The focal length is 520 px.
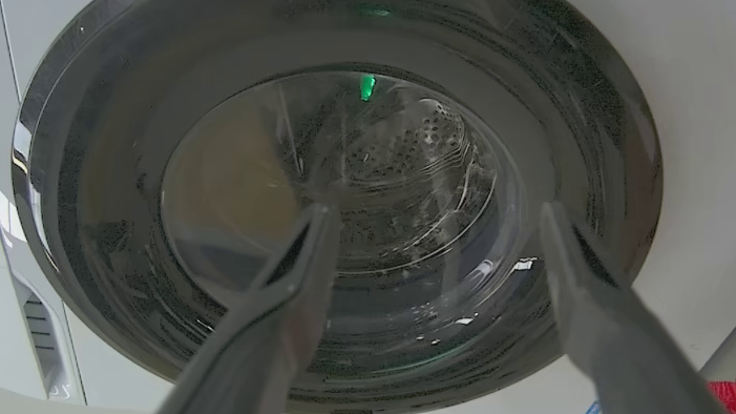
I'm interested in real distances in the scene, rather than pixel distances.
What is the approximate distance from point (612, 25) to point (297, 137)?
266mm

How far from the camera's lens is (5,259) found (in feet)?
1.59

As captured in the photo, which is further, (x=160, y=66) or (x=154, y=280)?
(x=154, y=280)

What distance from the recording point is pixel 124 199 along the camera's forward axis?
41.8 centimetres

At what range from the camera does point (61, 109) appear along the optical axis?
354 millimetres

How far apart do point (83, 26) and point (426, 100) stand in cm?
24.0

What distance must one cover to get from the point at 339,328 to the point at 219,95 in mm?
291

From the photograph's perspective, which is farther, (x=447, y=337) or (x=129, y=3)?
(x=447, y=337)

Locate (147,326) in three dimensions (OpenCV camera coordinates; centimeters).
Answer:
(-19.7, 10.7, 49.6)

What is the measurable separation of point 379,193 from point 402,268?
0.10 metres

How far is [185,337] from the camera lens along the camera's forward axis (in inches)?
20.06

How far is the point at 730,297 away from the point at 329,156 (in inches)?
18.46

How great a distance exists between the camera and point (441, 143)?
18.13 inches

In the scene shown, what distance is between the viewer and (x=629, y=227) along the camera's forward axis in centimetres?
41.0

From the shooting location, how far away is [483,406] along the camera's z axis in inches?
24.29

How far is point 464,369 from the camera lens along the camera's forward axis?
542mm

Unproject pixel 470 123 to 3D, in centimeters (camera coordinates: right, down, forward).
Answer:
(7.9, -6.5, 39.2)

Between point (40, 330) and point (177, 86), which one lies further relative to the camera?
point (40, 330)

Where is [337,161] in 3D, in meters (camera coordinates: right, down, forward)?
(-0.027, -0.042, 0.475)

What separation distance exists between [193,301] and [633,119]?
0.41 meters

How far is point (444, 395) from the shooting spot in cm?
55.5
